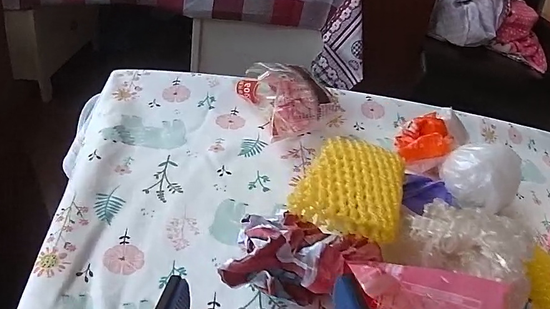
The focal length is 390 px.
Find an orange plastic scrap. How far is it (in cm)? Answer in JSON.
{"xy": [424, 137], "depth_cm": 27.1}
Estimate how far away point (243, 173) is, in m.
0.268
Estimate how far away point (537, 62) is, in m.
1.018
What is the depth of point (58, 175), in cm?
92.7
